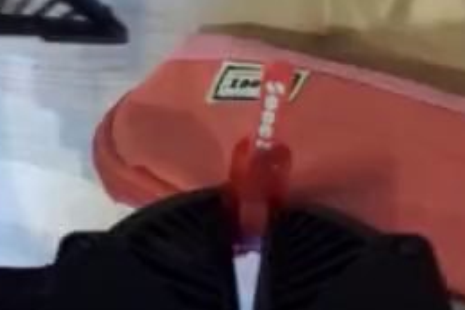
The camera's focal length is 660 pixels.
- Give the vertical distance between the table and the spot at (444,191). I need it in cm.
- 7.7 centimetres.
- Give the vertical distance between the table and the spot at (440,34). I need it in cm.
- 0.0 centimetres.
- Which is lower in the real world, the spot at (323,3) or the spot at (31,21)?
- The spot at (323,3).
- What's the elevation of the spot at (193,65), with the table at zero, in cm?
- 4.7 centimetres.
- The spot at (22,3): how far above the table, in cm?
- 11.9 centimetres.
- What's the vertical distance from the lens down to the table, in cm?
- 27.4 centimetres.
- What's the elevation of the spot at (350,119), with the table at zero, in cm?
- 6.4 centimetres.
